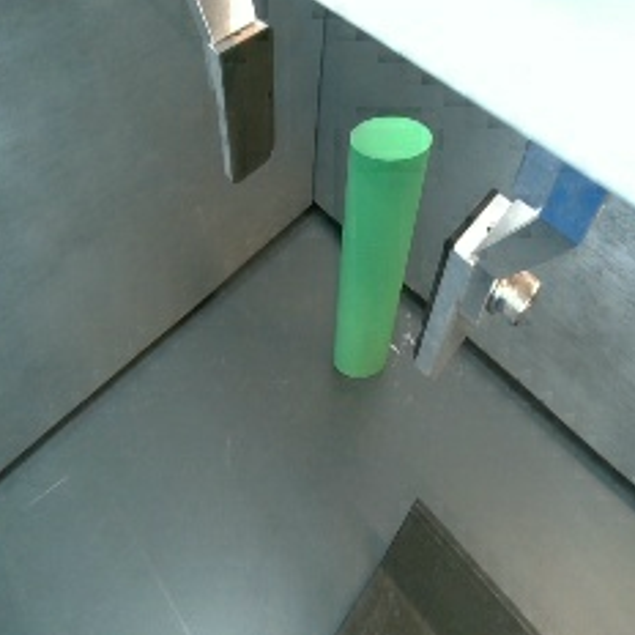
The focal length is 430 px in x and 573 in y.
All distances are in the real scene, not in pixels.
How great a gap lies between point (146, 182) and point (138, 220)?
0.077 feet

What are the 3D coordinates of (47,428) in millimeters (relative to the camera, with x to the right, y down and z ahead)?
(-190, 59, 292)

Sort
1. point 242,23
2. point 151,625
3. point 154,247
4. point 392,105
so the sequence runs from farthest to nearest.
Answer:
point 392,105 > point 154,247 > point 151,625 > point 242,23

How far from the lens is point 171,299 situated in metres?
0.34

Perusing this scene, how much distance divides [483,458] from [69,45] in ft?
1.20

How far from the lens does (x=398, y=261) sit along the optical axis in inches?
10.28

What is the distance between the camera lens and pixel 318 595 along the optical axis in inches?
10.16

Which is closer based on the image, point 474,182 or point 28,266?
point 28,266

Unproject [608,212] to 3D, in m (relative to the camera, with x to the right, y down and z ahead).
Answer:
(0.200, -0.054, 0.300)

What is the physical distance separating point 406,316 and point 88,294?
0.811 ft

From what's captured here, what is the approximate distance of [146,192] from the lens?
0.33 m

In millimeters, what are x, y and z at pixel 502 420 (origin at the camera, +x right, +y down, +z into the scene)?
(136, 57, 318)

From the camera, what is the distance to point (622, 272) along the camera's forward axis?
0.29m

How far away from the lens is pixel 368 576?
0.867 feet

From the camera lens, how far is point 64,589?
9.97 inches

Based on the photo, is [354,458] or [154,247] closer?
[354,458]

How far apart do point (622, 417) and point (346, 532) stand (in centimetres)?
19.4

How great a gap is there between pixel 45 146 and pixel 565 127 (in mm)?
325

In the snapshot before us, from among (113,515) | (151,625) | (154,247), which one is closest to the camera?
(151,625)

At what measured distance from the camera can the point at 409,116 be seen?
36.8 centimetres

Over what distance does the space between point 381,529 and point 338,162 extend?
0.24 meters

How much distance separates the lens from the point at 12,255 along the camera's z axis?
0.920 ft

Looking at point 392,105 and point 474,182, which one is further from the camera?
point 392,105
